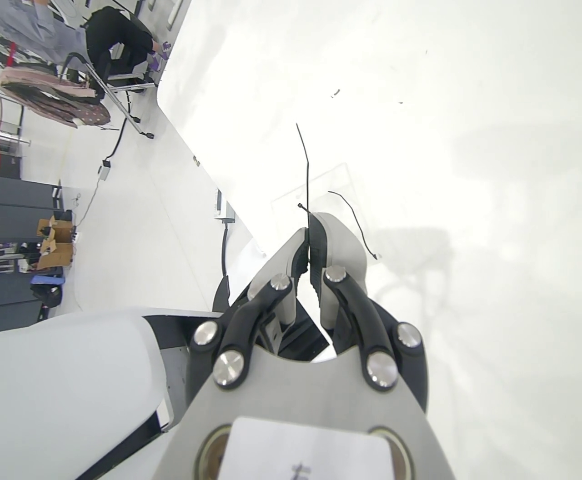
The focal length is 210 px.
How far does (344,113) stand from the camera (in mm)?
229

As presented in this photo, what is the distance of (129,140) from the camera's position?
7.753 ft

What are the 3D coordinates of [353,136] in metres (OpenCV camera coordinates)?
(0.050, -0.097, 0.221)

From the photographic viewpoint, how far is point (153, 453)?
25.3 cm

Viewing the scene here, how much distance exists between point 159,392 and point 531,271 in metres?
0.41

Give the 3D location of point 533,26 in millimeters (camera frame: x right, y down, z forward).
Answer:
(170, -150, 150)

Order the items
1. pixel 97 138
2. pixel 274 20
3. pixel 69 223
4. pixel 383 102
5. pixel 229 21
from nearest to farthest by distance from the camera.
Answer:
pixel 383 102, pixel 274 20, pixel 229 21, pixel 97 138, pixel 69 223

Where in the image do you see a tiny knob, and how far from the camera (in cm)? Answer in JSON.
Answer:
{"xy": [299, 205], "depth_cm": 24.5}

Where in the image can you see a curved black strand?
[362,233]

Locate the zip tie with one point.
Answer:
(308, 181)

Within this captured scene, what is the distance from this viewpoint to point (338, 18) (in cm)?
24.2

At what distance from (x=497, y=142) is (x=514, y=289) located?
112mm

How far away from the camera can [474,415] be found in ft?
0.50

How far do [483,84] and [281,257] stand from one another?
213 mm

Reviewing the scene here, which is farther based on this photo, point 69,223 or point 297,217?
point 69,223

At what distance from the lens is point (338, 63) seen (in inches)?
9.37

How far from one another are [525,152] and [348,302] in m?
0.18

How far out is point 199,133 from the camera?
15.09 inches

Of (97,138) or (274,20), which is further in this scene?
(97,138)

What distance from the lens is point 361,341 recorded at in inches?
2.56
